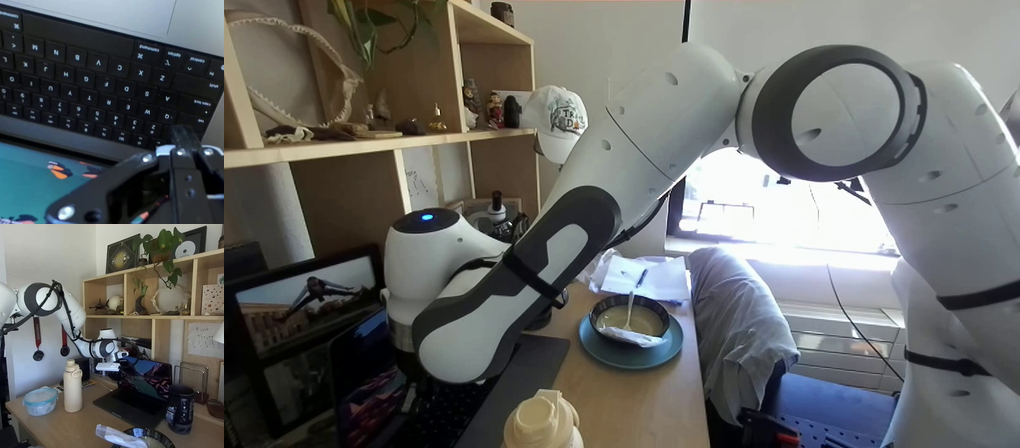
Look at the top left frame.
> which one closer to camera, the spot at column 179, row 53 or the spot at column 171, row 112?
spot at column 179, row 53
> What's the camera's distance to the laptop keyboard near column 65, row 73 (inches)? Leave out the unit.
9.0
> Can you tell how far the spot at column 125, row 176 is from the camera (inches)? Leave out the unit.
4.1
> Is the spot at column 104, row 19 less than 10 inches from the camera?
yes
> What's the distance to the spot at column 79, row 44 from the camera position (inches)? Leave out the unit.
8.3
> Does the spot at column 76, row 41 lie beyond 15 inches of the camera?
no
